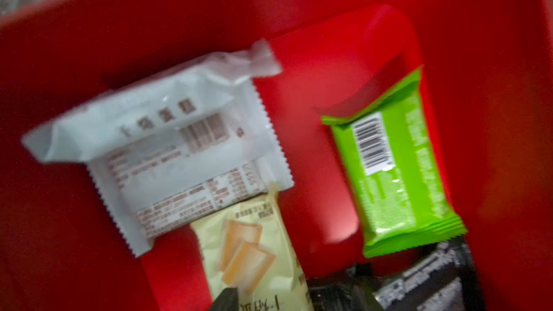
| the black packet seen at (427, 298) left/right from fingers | 6.9 cm to the right. |
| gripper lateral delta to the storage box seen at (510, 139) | 8.3 cm to the right. |
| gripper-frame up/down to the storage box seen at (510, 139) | 6.5 cm up. |
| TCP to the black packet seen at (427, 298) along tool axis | 0.6 cm. |
